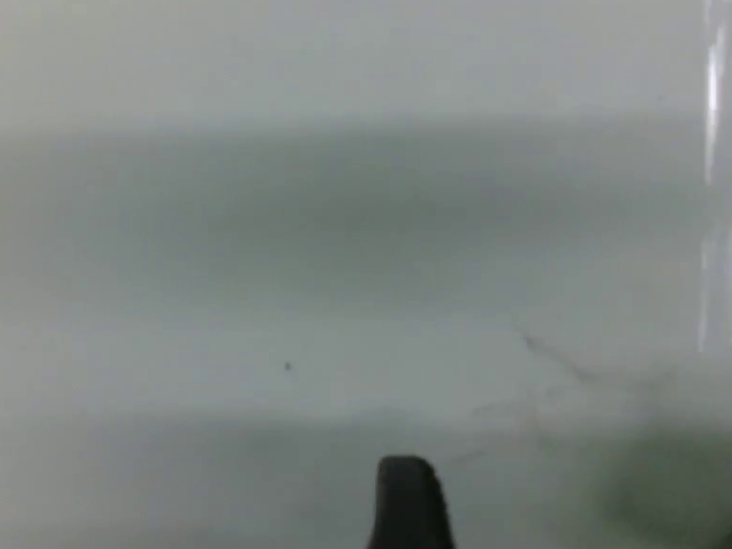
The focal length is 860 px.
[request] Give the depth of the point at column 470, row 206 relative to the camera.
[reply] 144 mm
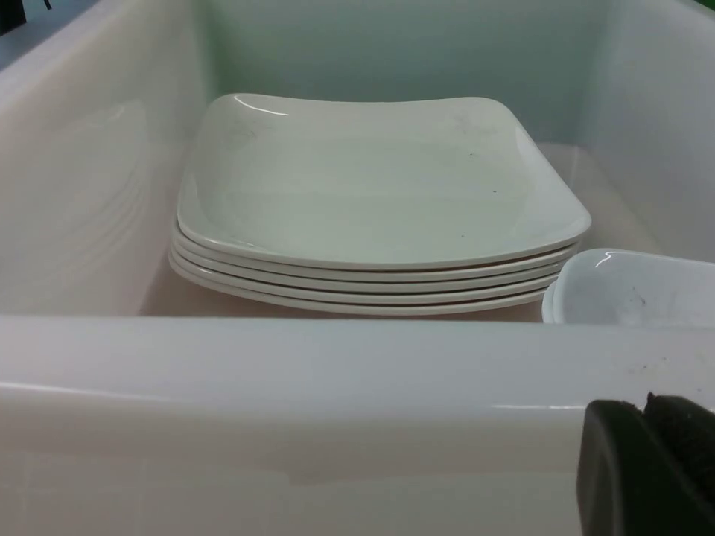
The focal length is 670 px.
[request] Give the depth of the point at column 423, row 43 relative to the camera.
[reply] 578 mm
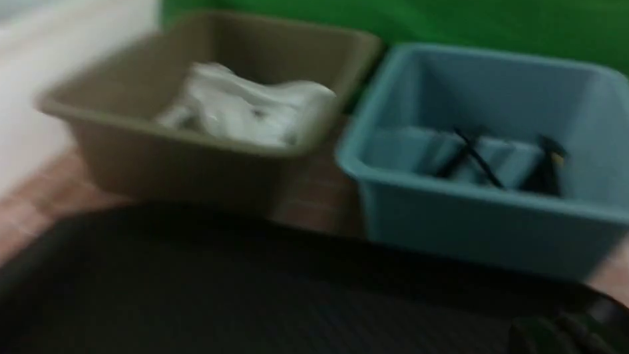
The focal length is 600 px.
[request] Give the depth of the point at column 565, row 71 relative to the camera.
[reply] 620 mm
